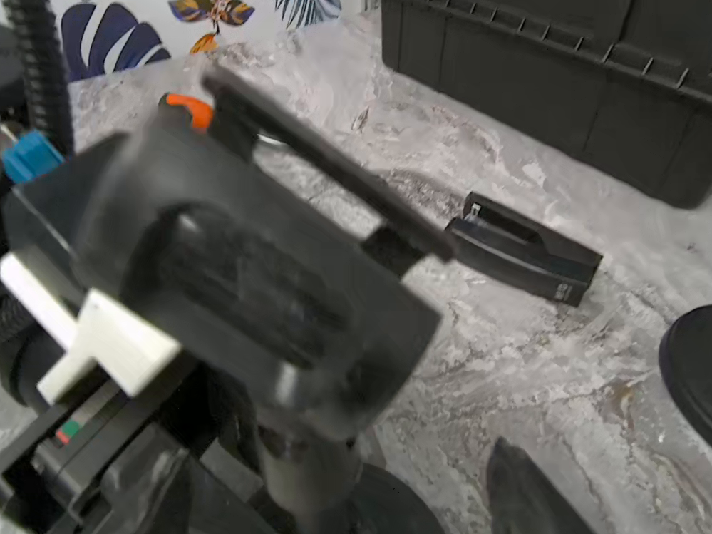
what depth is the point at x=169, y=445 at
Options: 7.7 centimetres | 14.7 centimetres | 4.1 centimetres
14.7 centimetres

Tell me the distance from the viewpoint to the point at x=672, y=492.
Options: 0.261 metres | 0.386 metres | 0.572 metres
0.261 metres

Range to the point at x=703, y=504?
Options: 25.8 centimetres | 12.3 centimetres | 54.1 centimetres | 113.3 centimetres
25.8 centimetres

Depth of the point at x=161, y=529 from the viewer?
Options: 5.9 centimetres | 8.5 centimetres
8.5 centimetres

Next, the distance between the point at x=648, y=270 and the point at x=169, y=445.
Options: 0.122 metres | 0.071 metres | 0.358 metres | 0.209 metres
0.358 metres

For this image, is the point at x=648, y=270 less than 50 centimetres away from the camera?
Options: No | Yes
Yes

